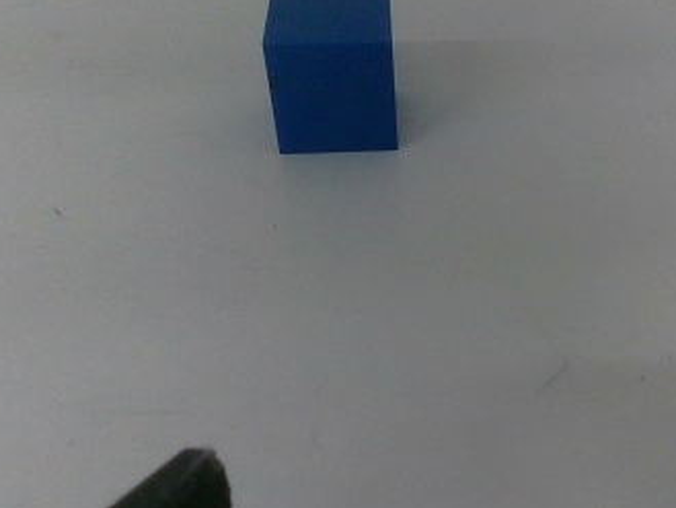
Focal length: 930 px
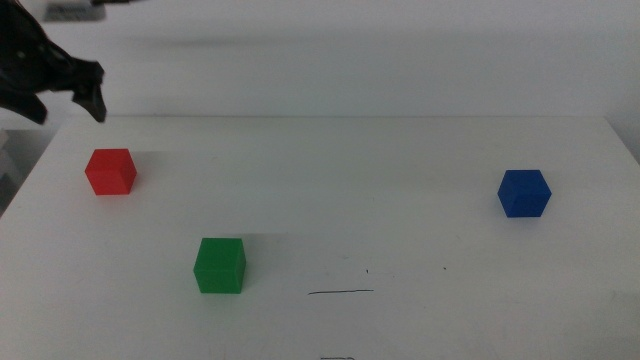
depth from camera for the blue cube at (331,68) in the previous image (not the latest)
0.374 m

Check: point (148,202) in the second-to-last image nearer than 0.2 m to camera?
no

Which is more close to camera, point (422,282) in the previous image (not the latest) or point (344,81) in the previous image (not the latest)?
point (422,282) in the previous image (not the latest)

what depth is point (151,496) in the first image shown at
0.103 m

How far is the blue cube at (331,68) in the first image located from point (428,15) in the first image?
0.148 m

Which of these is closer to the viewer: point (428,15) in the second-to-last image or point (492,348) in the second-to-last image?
point (492,348) in the second-to-last image

